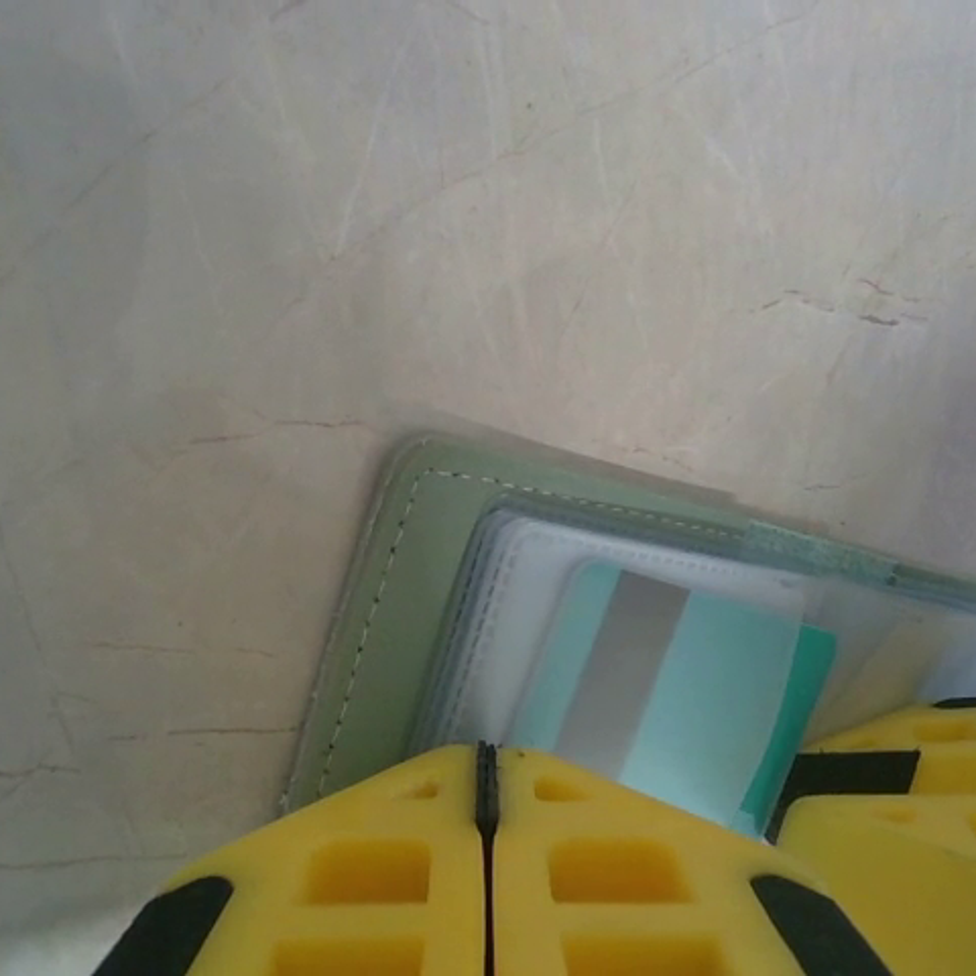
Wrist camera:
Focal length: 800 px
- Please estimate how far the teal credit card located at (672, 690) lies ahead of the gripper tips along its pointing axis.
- 0.018 meters
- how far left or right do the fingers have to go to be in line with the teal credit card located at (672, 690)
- 0.025 meters right
